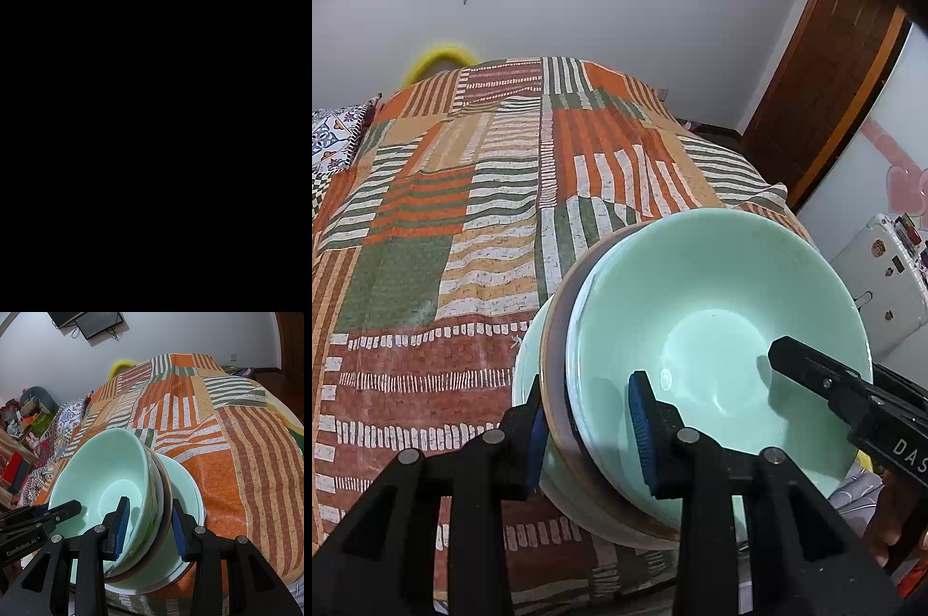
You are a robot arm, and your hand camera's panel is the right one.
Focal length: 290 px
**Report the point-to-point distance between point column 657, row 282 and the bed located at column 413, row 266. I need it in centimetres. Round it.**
21 cm

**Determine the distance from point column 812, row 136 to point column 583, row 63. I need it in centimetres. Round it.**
171 cm

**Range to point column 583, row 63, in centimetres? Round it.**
54 cm

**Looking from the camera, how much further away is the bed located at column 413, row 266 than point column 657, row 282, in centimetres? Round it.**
7 cm

